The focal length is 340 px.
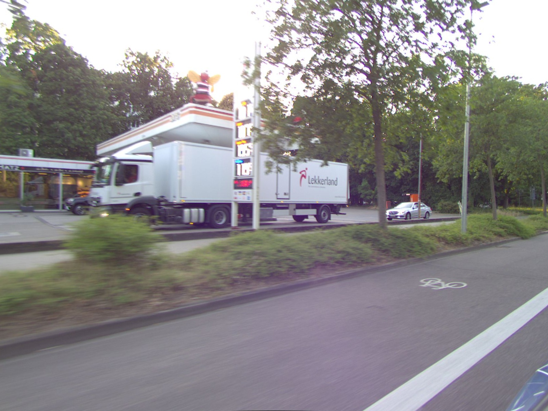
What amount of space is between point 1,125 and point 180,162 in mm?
35607

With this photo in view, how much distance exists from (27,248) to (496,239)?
15.3 metres

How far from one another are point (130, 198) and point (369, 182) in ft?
174

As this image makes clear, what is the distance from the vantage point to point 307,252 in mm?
7102

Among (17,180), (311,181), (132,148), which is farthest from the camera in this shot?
(17,180)

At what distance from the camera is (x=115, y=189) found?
42.7ft

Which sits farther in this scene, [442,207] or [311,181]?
[442,207]

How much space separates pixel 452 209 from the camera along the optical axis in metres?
37.6

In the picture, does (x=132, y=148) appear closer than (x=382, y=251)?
No

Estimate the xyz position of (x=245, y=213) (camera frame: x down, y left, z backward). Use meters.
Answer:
(0.39, 1.47, -17.43)

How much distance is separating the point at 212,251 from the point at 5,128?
4099cm

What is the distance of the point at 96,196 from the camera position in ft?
43.8

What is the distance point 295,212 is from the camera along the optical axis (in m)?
19.2

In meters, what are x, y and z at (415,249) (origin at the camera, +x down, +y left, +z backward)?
(1.13, -3.79, -9.06)

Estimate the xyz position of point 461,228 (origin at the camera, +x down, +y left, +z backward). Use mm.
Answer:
(884, -7561, -13679)

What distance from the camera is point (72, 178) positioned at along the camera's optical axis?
42.4 m

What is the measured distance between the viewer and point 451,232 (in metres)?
11.5

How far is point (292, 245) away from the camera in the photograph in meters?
7.11

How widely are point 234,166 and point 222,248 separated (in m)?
9.52

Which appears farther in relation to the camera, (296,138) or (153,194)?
(153,194)

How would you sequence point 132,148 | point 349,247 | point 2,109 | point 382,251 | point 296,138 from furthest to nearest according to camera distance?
point 2,109 → point 132,148 → point 296,138 → point 382,251 → point 349,247

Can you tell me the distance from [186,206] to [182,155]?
2.44 m

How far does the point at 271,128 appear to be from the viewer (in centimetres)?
969
